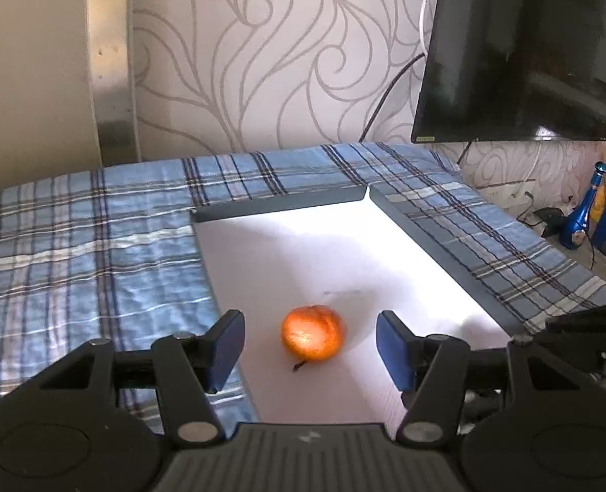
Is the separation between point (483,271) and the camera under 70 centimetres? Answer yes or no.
Yes.
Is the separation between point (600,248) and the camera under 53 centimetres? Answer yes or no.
No.
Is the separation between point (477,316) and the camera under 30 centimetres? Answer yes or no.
Yes.
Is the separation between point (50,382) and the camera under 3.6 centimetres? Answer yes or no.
No.
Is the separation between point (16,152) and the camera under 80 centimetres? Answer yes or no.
Yes.
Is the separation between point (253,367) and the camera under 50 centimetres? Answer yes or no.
Yes.
